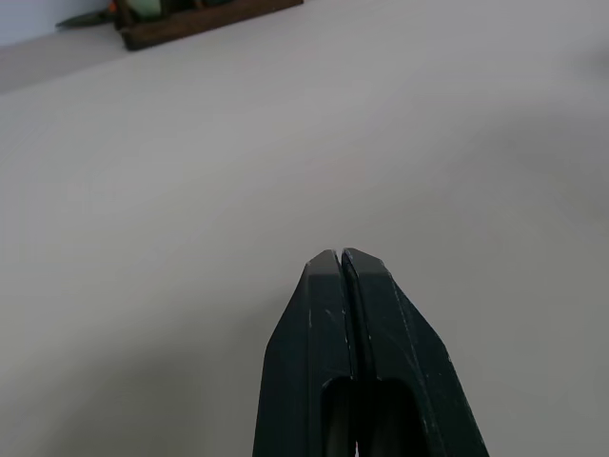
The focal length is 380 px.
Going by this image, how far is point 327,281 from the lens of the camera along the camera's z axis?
0.250 ft

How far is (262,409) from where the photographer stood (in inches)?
2.21

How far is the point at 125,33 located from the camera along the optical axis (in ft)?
1.295

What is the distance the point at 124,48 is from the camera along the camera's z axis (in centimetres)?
42.2

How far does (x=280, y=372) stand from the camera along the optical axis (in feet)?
0.197

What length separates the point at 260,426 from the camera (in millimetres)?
54

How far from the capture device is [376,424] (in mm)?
62

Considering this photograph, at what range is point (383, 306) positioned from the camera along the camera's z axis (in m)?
0.069
